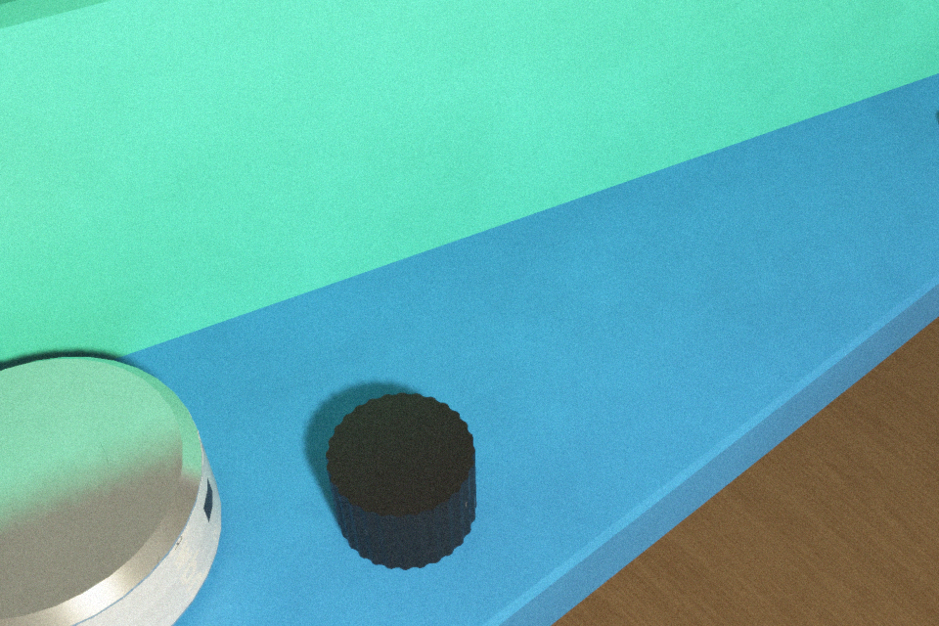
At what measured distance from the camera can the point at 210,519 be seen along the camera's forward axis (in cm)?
28.5

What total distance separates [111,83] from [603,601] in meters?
1.04

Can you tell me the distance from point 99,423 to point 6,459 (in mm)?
24

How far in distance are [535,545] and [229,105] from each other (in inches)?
5.78

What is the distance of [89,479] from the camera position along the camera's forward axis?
271mm

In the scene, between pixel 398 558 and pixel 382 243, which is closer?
pixel 398 558

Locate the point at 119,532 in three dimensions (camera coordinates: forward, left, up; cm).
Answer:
(26.1, 8.4, -5.3)

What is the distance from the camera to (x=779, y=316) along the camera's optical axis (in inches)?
13.75

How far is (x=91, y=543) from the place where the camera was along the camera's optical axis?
10.21 inches

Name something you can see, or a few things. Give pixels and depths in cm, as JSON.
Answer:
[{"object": "cap", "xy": [403, 479], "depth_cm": 27.9}]

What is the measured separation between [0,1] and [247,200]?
9.13 inches

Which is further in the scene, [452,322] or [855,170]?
[855,170]

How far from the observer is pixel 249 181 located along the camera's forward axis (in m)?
0.32

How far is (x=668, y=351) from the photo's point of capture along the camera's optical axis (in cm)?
34.1

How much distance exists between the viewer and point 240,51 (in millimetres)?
287

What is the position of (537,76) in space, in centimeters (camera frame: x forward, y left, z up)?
(34.0, -2.1, 7.4)

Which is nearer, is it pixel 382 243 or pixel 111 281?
pixel 111 281

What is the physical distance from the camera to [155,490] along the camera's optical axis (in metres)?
0.27
